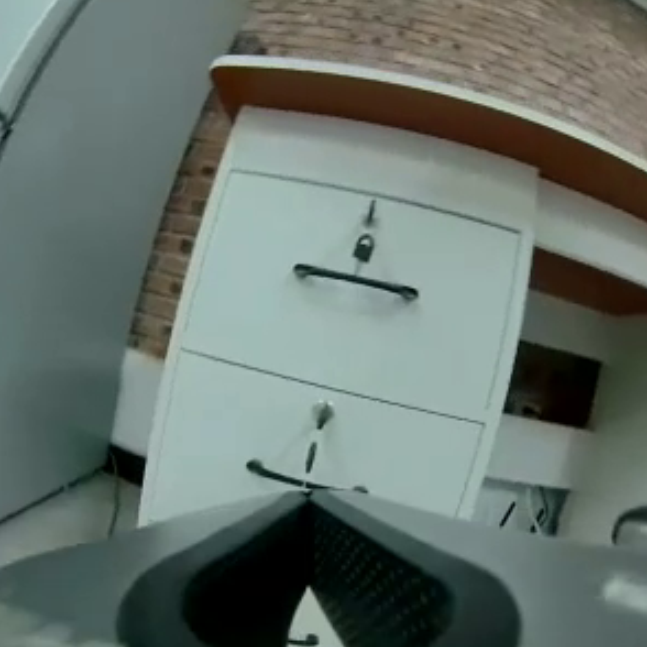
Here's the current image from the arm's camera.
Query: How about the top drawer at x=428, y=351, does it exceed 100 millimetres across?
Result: Yep
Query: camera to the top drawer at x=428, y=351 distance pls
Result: 284 millimetres
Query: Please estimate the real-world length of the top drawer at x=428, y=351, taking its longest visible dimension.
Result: 291 millimetres
